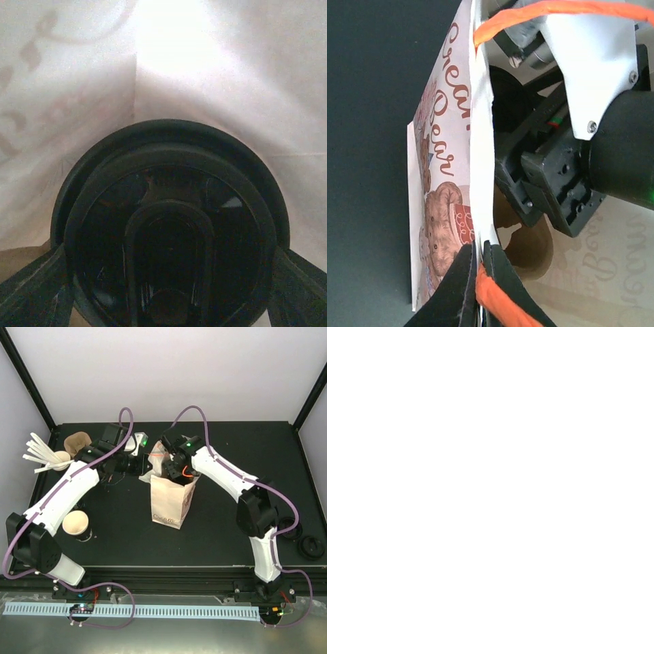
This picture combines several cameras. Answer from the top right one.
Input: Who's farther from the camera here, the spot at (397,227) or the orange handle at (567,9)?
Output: The spot at (397,227).
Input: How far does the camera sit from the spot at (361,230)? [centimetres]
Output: 27.5 centimetres.
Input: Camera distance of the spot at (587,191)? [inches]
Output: 5.9 inches.
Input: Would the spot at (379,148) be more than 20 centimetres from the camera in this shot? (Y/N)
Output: Y.
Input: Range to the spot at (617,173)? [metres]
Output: 0.122 metres.
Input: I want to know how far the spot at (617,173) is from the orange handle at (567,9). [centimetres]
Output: 7.6 centimetres.
